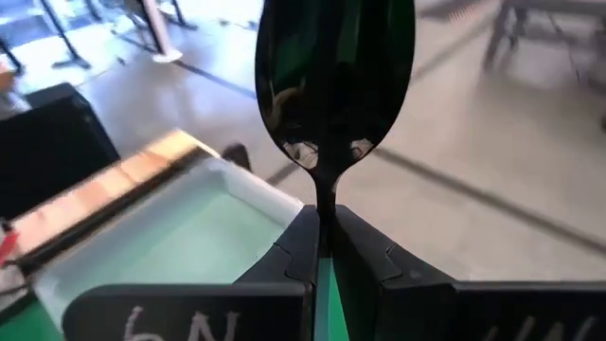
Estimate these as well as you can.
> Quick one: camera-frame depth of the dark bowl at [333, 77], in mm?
The distance from the camera to the dark bowl at [333, 77] is 84 mm.
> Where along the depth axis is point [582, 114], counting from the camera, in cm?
From where the picture was taken, point [582, 114] is about 185.5 cm away.
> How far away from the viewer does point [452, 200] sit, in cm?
From the lens, point [452, 200] is about 147.9 cm away.
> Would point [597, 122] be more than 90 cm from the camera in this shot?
yes
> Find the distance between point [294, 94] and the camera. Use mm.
The camera is separated from point [294, 94] by 86 mm.
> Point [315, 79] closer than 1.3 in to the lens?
no
